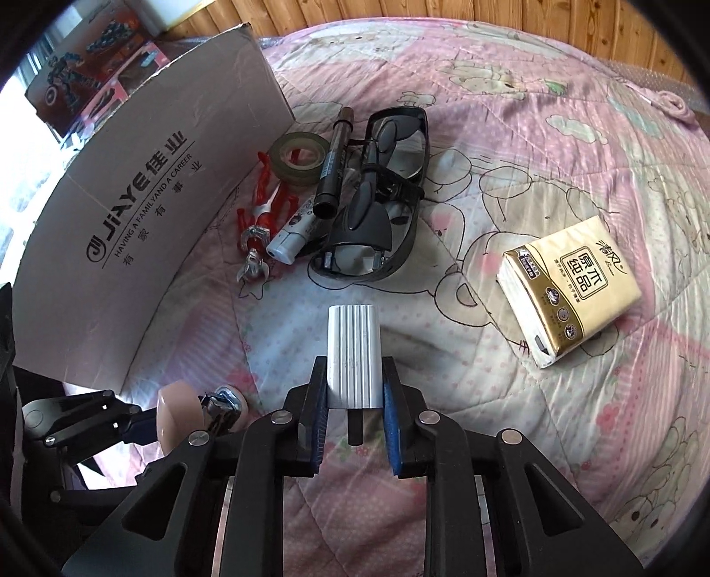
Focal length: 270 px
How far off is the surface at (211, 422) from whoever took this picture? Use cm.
12
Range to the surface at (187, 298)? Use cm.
17
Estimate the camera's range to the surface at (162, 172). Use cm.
14
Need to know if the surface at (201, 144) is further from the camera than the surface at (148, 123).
yes
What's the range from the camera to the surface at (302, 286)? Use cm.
15
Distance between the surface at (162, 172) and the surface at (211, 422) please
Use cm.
16
